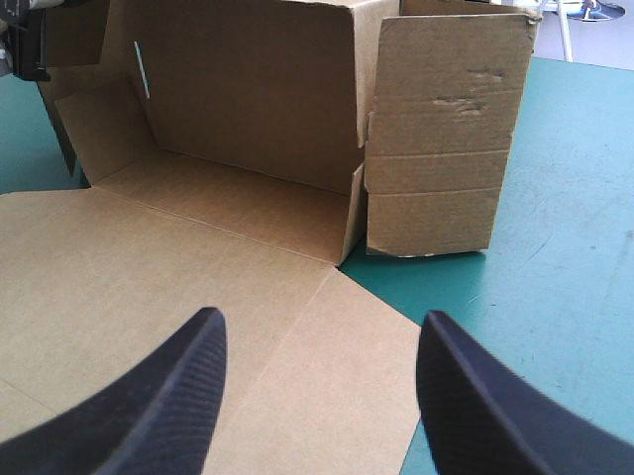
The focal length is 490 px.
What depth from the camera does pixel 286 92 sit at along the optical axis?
435 millimetres

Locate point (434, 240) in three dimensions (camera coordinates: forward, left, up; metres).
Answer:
(0.390, -0.094, -0.021)

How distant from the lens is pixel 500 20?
0.298m

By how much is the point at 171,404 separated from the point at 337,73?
357mm

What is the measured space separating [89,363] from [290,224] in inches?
7.48

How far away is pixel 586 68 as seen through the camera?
26.08 inches

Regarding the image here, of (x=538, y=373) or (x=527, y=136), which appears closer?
(x=538, y=373)

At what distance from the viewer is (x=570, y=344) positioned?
32.4 cm

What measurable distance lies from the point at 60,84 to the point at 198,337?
0.464m

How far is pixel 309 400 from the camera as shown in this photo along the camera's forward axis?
0.988 ft

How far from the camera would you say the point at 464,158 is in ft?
1.160

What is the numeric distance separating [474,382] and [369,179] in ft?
0.901

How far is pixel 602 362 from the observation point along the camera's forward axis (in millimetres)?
312

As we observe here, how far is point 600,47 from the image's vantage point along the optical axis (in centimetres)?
235.7

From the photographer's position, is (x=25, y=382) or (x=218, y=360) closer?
(x=218, y=360)

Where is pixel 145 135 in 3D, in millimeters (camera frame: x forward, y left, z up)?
(534, 186, 87)

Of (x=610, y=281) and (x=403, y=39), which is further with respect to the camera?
(x=610, y=281)

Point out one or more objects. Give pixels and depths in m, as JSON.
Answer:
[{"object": "lid panel", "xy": [130, 268], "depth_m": 0.402}]
